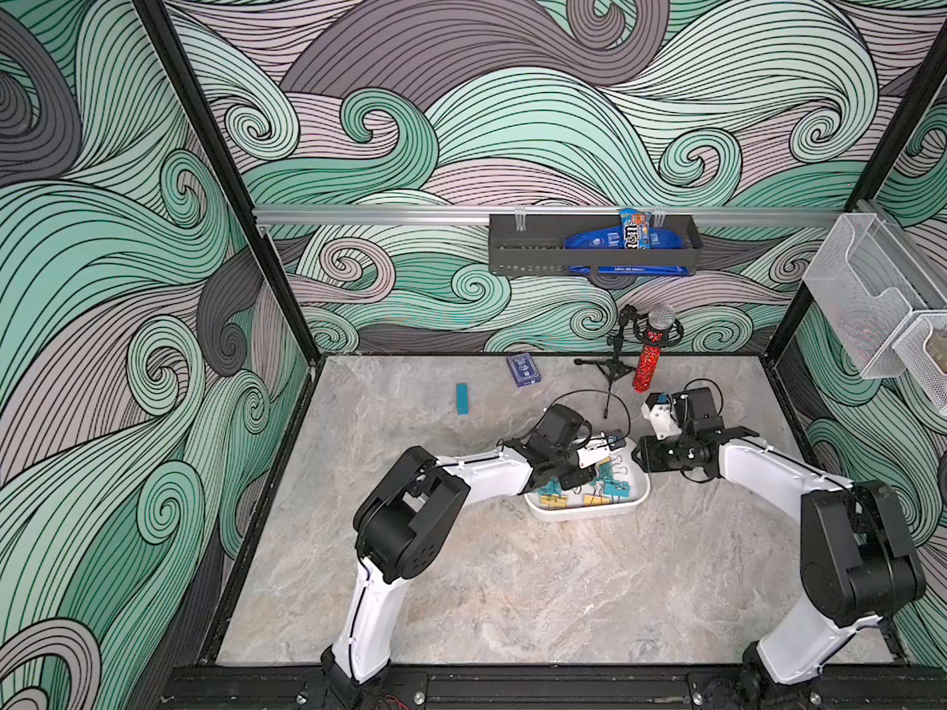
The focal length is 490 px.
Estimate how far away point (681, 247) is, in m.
0.94
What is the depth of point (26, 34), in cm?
55.3
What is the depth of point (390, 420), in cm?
111.1
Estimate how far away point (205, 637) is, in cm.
85.6
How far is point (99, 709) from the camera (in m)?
0.64
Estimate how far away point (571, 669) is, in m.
0.78
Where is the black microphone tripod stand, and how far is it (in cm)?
(632, 326), 97.2 cm
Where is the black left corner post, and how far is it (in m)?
(155, 13), 0.714 m
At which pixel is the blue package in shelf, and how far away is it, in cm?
(601, 237), 94.9 cm
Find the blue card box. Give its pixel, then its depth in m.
(524, 371), 1.180 m
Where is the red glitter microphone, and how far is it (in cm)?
(661, 320), 92.4 cm
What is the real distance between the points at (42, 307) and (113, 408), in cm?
15.6
